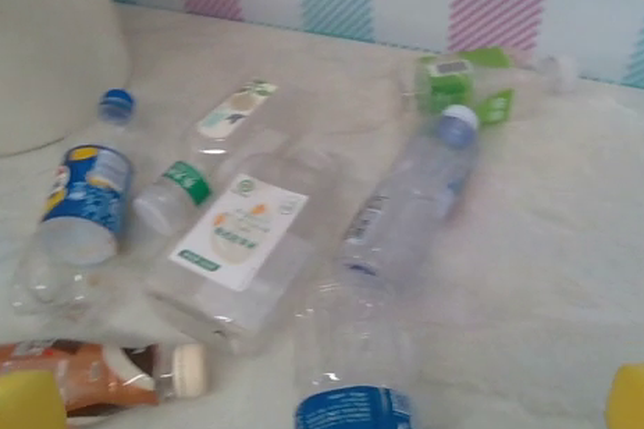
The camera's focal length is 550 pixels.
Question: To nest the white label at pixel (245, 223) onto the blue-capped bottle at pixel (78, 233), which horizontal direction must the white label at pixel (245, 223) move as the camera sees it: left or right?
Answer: left

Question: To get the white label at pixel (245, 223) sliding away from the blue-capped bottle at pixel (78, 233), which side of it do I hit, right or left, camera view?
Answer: left

